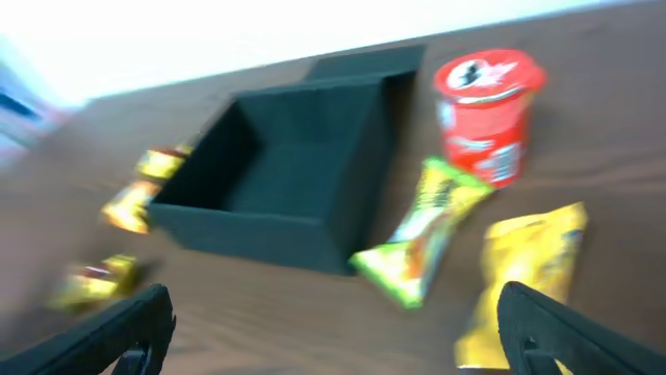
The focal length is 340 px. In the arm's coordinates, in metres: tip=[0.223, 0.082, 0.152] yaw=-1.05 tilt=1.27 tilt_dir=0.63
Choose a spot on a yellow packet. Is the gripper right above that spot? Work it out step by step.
Yellow packet: at (531, 265)
Spot straight below the gripper: below the image
Gap right in the image ≈ 0.093 m
Gap up in the image ≈ 0.086 m
Image right, in the arm's axes = (cos(yaw), sin(yaw)) = (cos(-1.05), sin(-1.05)) = (0.498, -0.867)
Image up, in the arm's axes = (-sin(yaw), cos(yaw)) = (0.867, 0.498)
Move = gap right × image right + gap up × image up = 0.093 × (0.498, -0.867) + 0.086 × (0.867, 0.498) = (0.121, -0.038) m
Goal = tip + move = (0.223, 0.082) + (0.121, -0.038) = (0.344, 0.044) m
Distance to move = √(0.121² + (-0.038)²) = 0.127 m
Lined up (within 0.02 m)? 0.127 ≥ 0.02, so no
